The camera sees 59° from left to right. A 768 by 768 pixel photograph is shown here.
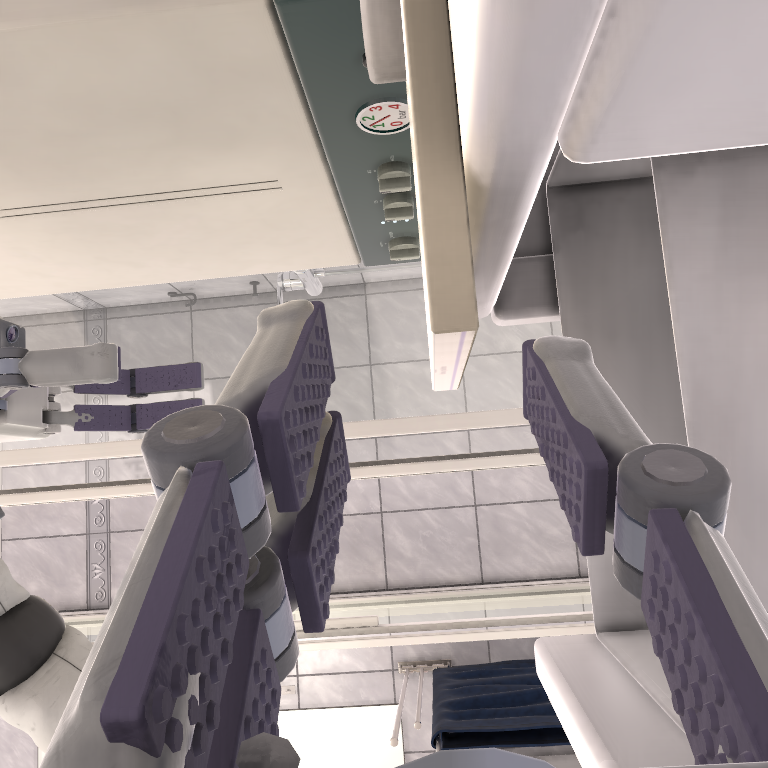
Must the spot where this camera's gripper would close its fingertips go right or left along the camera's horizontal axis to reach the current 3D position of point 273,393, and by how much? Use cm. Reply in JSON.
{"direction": "left", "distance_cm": 2.6}

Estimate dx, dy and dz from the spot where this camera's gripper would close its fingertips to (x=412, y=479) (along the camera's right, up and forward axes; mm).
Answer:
(68, -251, 1706)

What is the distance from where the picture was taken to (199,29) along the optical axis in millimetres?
387

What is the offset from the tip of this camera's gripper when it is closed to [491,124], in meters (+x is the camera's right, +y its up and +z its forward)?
(0.013, 0.063, 0.009)

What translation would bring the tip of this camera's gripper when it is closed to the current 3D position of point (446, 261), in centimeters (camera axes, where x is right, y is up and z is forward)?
(0.6, 3.9, 3.6)

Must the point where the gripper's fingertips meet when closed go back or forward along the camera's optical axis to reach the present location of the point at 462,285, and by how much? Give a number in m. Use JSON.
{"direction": "forward", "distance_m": 0.035}

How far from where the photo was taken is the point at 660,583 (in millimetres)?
87

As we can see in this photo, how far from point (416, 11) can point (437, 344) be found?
0.285 ft

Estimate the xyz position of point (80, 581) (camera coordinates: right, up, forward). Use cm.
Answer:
(-83.8, -54.5, 186.9)

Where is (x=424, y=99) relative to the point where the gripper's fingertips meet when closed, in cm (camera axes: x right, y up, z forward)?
(0.1, 8.1, 4.1)

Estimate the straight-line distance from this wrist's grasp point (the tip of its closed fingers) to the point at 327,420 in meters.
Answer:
0.026

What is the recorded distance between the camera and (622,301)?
29.7 cm

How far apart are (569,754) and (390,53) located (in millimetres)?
1869

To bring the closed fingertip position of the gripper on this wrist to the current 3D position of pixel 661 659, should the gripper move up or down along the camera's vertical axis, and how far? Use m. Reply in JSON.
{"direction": "down", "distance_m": 0.028}

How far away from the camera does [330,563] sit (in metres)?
0.124

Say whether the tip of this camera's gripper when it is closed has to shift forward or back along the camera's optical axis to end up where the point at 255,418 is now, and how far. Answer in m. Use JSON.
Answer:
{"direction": "back", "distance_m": 0.027}

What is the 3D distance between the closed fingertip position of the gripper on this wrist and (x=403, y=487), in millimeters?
1727

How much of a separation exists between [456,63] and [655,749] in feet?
0.597

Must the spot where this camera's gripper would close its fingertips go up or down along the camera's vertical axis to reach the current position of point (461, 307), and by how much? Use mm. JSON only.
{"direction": "up", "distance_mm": 27}

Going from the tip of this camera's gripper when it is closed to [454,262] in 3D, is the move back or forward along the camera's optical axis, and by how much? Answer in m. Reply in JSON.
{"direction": "forward", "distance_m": 0.036}
